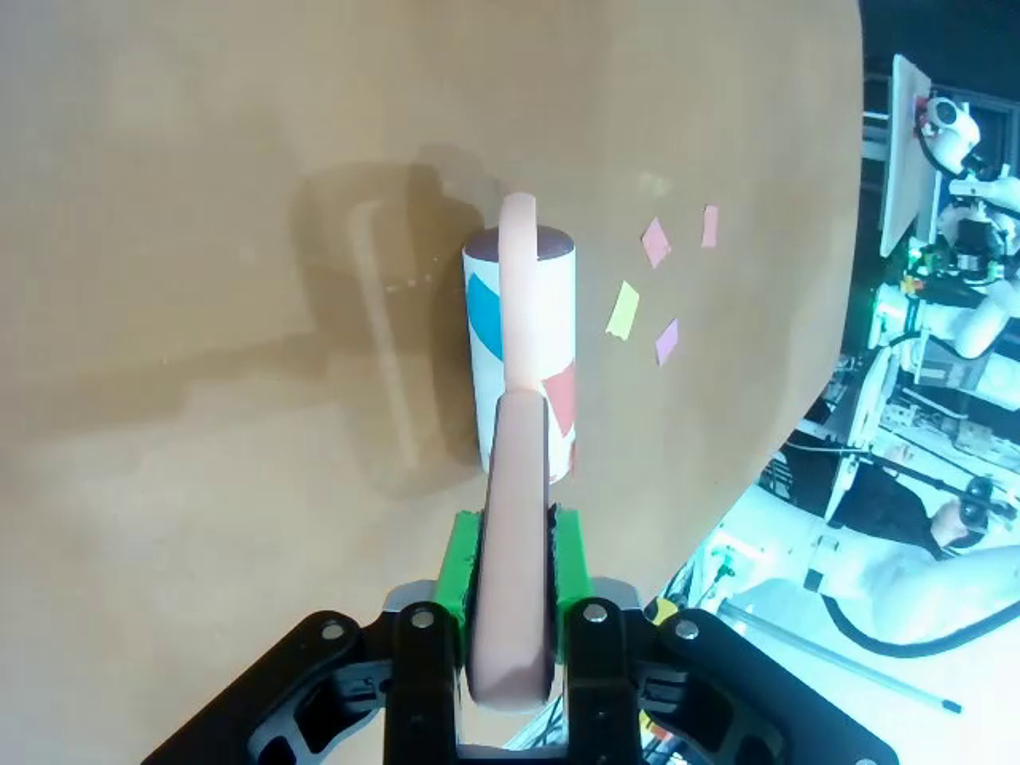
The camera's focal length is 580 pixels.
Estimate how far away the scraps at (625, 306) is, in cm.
33.0
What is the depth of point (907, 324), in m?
1.51
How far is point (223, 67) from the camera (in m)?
0.14
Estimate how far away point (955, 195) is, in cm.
64.1
